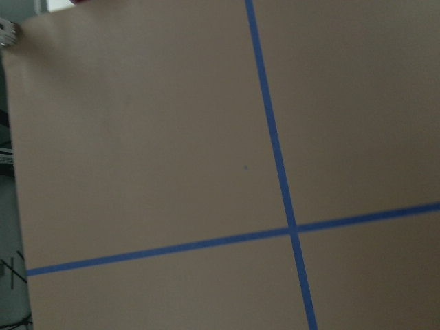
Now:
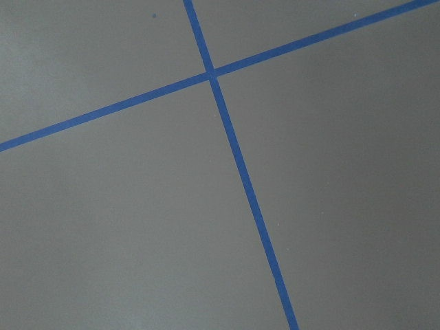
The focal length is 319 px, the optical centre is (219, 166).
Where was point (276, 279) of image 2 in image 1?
out of view
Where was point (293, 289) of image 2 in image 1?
out of view
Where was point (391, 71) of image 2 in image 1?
out of view
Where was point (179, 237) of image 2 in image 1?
out of view
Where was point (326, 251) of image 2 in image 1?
out of view
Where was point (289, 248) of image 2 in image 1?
out of view
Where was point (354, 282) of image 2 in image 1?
out of view
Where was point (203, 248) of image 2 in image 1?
out of view
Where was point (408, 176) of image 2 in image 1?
out of view
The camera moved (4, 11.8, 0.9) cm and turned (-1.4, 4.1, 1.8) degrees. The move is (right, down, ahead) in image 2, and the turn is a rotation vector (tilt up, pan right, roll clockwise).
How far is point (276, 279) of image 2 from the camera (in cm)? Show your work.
Match in image 1: out of view, so can't triangulate
Estimated depth ≈ 38.5 cm
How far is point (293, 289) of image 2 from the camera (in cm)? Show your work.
Match in image 1: out of view, so can't triangulate
Estimated depth ≈ 38.4 cm
